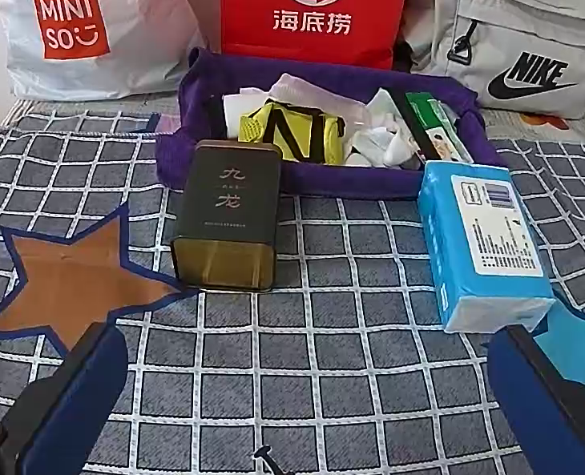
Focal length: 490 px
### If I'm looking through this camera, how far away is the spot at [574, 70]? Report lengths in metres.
0.586 m

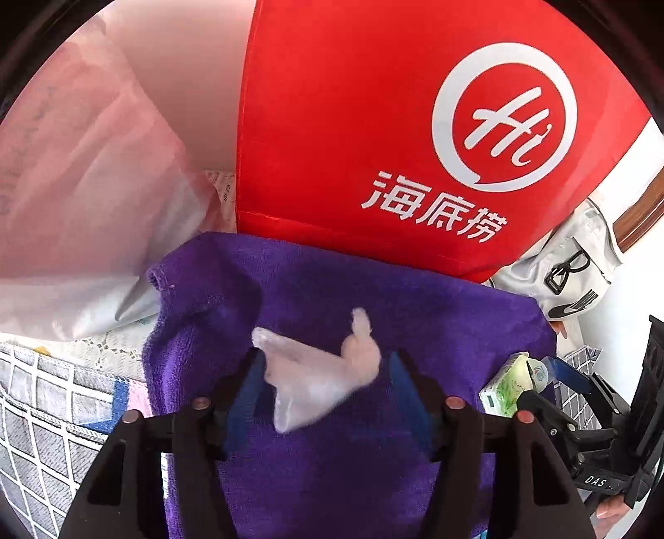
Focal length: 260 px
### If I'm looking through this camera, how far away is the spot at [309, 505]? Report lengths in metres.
0.109 m

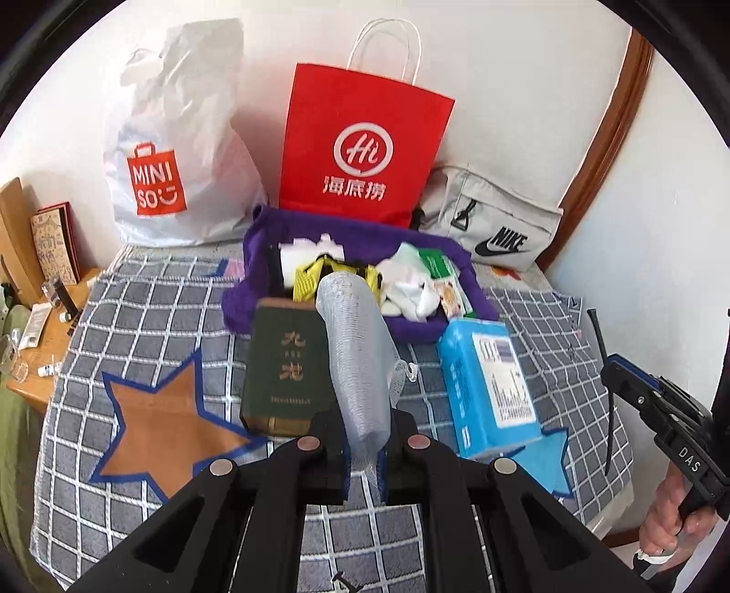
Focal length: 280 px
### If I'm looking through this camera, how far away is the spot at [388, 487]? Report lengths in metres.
0.066 m

